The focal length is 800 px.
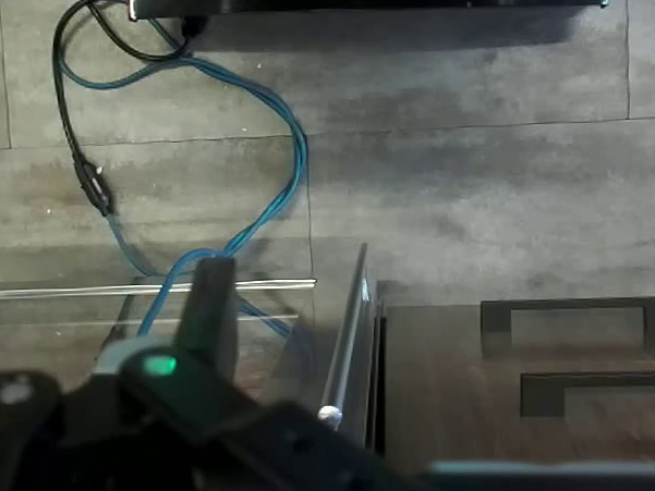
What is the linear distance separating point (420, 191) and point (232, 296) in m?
0.88

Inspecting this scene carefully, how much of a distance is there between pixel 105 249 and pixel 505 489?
3.271 feet

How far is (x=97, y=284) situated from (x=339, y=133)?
35.8cm

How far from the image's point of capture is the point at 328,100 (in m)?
1.00

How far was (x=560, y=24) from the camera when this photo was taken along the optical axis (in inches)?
38.13

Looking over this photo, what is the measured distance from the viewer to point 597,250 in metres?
1.00

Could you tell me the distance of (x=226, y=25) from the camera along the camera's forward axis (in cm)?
100.0

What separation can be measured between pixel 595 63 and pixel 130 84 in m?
0.58

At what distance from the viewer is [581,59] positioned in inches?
38.29

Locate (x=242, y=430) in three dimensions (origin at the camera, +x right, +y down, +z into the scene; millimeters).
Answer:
(-10, 22, 94)

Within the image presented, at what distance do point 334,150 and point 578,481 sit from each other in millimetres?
924

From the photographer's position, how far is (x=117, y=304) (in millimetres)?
890

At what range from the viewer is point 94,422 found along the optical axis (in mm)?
112

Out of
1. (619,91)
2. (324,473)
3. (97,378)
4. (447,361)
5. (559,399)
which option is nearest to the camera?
(324,473)

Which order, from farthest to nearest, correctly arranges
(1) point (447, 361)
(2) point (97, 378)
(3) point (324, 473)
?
(1) point (447, 361) > (2) point (97, 378) > (3) point (324, 473)

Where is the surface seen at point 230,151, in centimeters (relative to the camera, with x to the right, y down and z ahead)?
(-12.5, -12.1, 101.5)

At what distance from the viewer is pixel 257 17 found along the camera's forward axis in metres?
0.99

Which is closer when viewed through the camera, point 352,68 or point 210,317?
point 210,317

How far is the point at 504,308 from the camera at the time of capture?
929mm

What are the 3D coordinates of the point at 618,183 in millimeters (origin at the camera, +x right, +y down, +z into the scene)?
(355, -77, 991)

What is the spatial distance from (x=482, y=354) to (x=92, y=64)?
0.60 m

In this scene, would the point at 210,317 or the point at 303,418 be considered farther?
the point at 210,317

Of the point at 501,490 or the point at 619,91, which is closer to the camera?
the point at 501,490
